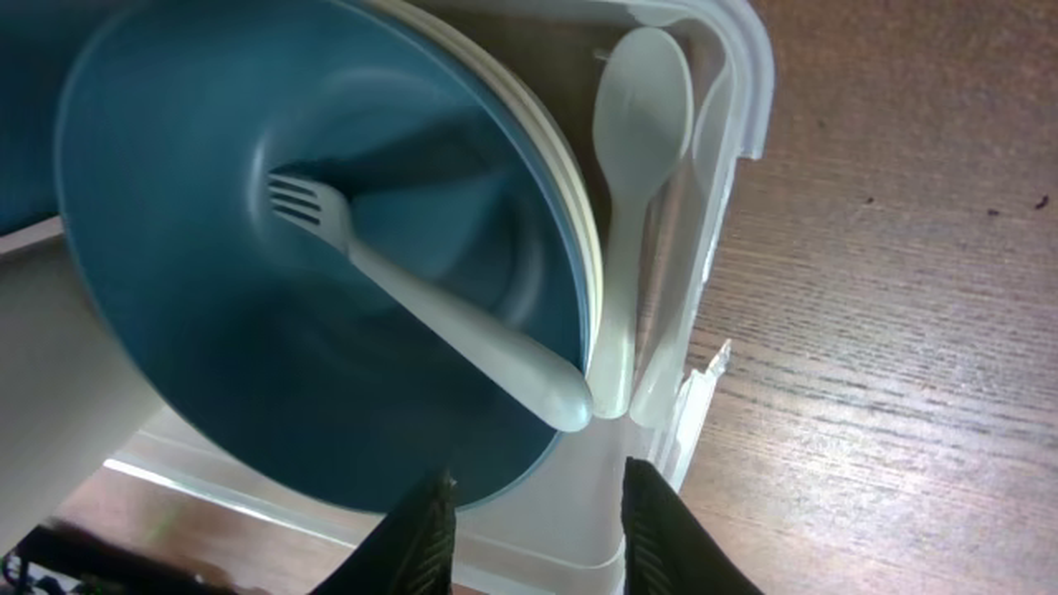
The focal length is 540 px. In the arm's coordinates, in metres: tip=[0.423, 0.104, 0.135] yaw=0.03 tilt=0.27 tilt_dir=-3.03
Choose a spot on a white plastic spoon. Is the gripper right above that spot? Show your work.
White plastic spoon: pixel (640, 126)
Spot straight below the gripper: (617, 239)
Error right in the image ~ 0.005 m
Error up in the image ~ 0.046 m
Image right, in the arm's axes = (cos(yaw), sin(yaw)) = (cos(0.03), sin(0.03)) = (1.000, 0.030)
Image up, in the arm's axes = (-sin(yaw), cos(yaw)) = (-0.030, 1.000)
Move = error right * image right + error up * image up = 0.005 * (1.000, 0.030) + 0.046 * (-0.030, 1.000) = (0.004, 0.046) m
New position = tip + move = (0.423, 0.104) + (0.004, 0.046) = (0.427, 0.150) m
Distance to move = sqrt(0.004**2 + 0.046**2) = 0.046 m
Lined up (within 0.02 m)? 0.046 >= 0.02, so no
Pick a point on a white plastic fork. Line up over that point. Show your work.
White plastic fork: pixel (523, 366)
Spot straight below the gripper: (617, 239)
Error right in the image ~ -0.014 m
Error up in the image ~ -0.007 m
Image right, in the arm's axes = (cos(yaw), sin(yaw)) = (cos(0.03), sin(0.03)) = (1.000, 0.030)
Image up, in the arm's axes = (-sin(yaw), cos(yaw)) = (-0.030, 1.000)
Move = error right * image right + error up * image up = -0.014 * (1.000, 0.030) + (-0.007) * (-0.030, 1.000) = (-0.014, -0.007) m
New position = tip + move = (0.423, 0.104) + (-0.014, -0.007) = (0.409, 0.097) m
Distance to move = sqrt((-0.014)**2 + (-0.007)**2) = 0.016 m
Lined up to begin with (within 0.02 m)? 0.016 < 0.02, so yes
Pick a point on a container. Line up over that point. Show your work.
Container: pixel (538, 542)
Spot straight below the gripper: (617, 239)
Error right in the image ~ -0.014 m
Error up in the image ~ -0.098 m
Image right, in the arm's axes = (cos(yaw), sin(yaw)) = (cos(0.03), sin(0.03)) = (1.000, 0.030)
Image up, in the arm's axes = (-sin(yaw), cos(yaw)) = (-0.030, 1.000)
Move = error right * image right + error up * image up = -0.014 * (1.000, 0.030) + (-0.098) * (-0.030, 1.000) = (-0.011, -0.098) m
New position = tip + move = (0.423, 0.104) + (-0.011, -0.098) = (0.412, 0.006) m
Distance to move = sqrt((-0.011)**2 + (-0.098)**2) = 0.099 m
Lined up to begin with (within 0.02 m)? 0.099 >= 0.02, so no
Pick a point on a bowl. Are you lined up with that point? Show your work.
Bowl: pixel (225, 91)
Spot straight below the gripper: (617, 239)
Error right in the image ~ -0.124 m
Error up in the image ~ 0.058 m
Image right, in the arm's axes = (cos(yaw), sin(yaw)) = (cos(0.03), sin(0.03)) = (1.000, 0.030)
Image up, in the arm's axes = (-sin(yaw), cos(yaw)) = (-0.030, 1.000)
Move = error right * image right + error up * image up = -0.124 * (1.000, 0.030) + 0.058 * (-0.030, 1.000) = (-0.126, 0.054) m
New position = tip + move = (0.423, 0.104) + (-0.126, 0.054) = (0.297, 0.158) m
Distance to move = sqrt((-0.126)**2 + 0.054**2) = 0.137 m
Lined up (within 0.02 m)? 0.137 >= 0.02, so no
